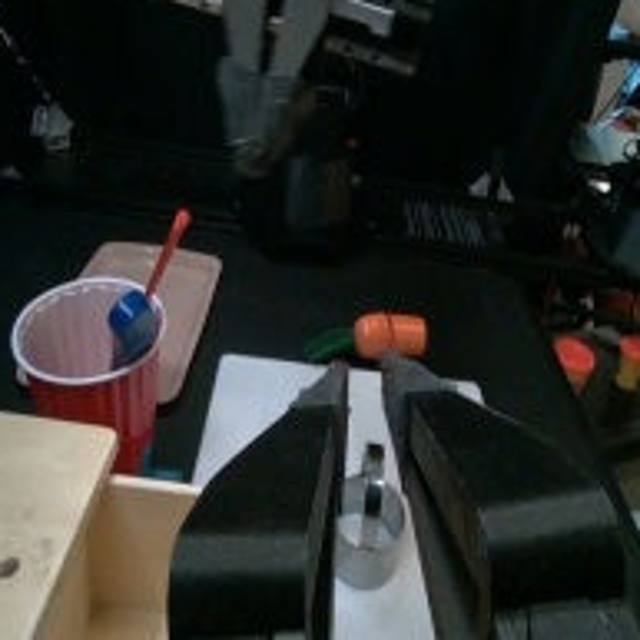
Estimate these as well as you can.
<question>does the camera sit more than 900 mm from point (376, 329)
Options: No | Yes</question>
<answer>No</answer>
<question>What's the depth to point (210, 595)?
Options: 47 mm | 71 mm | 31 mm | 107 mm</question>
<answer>71 mm</answer>
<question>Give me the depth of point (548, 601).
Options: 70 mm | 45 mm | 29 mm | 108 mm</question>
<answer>70 mm</answer>
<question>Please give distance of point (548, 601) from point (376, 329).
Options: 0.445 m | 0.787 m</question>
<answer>0.445 m</answer>
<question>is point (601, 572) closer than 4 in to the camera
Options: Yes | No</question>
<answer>Yes</answer>
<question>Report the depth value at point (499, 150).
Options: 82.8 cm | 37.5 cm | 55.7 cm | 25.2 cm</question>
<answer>82.8 cm</answer>
